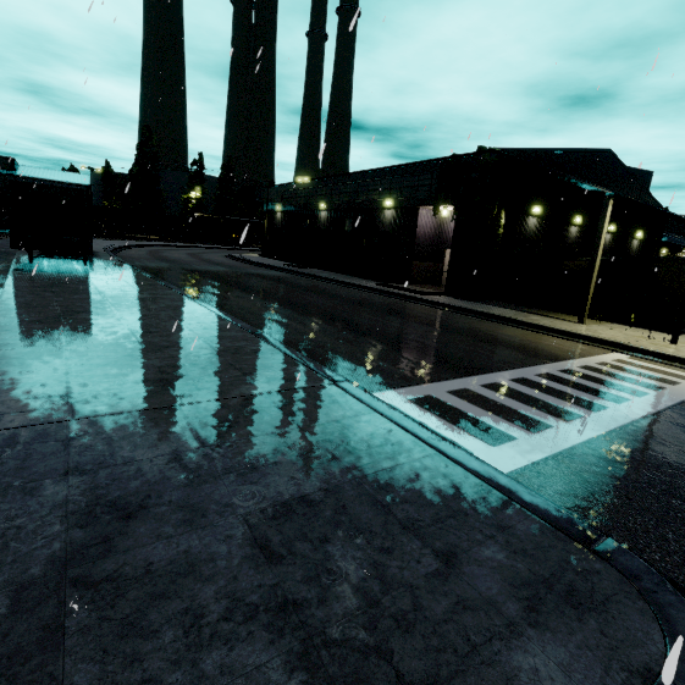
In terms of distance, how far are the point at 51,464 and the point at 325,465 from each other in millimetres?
2724

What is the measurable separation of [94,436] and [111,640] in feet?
8.74

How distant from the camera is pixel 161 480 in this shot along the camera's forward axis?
12.7 feet

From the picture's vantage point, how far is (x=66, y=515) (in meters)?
3.32

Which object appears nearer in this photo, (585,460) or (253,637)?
(253,637)

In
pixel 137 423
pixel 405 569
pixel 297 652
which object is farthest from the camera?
pixel 137 423

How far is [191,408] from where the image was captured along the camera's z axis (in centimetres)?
545

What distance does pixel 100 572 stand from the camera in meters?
2.84

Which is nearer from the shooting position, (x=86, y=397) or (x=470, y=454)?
(x=470, y=454)

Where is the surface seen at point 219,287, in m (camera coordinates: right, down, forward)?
(-6.03, -2.73, 19.05)

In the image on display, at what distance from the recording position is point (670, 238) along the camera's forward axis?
39.2 meters

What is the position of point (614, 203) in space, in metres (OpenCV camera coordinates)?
(19.82, -10.19, 27.76)

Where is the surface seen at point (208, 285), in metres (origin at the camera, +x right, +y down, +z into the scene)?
(-6.73, -2.92, 19.51)

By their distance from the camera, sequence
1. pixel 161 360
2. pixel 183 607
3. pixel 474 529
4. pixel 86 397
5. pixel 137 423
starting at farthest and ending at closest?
1. pixel 161 360
2. pixel 86 397
3. pixel 137 423
4. pixel 474 529
5. pixel 183 607

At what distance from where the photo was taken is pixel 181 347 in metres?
8.09

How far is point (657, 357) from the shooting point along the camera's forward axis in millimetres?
12507

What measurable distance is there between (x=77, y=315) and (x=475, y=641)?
10.7m

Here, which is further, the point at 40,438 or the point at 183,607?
the point at 40,438

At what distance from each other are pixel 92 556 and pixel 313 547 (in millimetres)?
1622

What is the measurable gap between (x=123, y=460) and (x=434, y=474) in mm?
3304

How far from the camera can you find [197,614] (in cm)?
261

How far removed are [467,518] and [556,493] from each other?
5.64 ft

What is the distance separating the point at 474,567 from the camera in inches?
126
